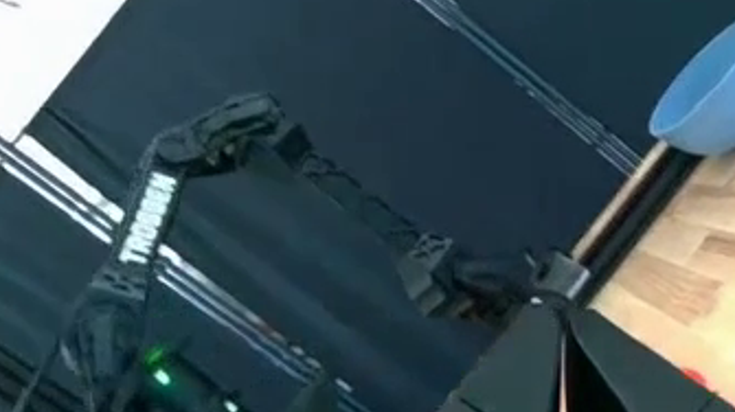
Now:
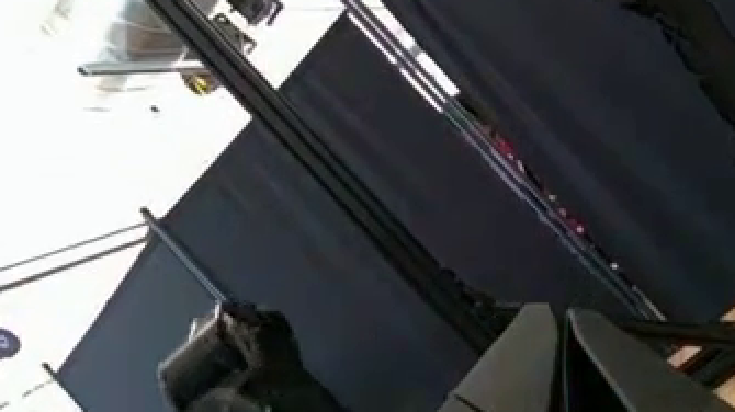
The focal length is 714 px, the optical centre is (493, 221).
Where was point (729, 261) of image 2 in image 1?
[455, 357]
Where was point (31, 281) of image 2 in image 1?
out of view
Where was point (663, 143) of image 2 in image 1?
[372, 255]
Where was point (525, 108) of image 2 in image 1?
[226, 240]
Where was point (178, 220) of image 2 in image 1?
out of view
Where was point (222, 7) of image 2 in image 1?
out of view
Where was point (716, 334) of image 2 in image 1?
out of view
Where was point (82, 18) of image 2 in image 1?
out of view
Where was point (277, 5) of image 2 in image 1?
out of view
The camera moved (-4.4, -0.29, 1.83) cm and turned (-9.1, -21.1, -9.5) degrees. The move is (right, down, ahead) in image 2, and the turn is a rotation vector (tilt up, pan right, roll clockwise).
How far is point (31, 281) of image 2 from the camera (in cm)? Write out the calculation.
Same point in image 1: out of view, so can't triangulate
Estimated depth ≈ 244.6 cm
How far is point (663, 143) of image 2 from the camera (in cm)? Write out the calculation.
Same point in image 1: (372, 255)
Lens distortion: small
Without the rotation = (372, 255) rotated by (9.1, 21.1, 9.5) degrees = (643, 142)
Shift in x = 643 - 663 = -20 px
Pixels from centre = 643 - 493 = 150 px
Depth = (focal length × move right - pixels from centre × move ahead) / shift = (714 × (-4.4) - 150 × 1.83) / (-20) = (-3141.6 - 274.5) / (-20) = -3416.1 / (-20) = 170.8 cm
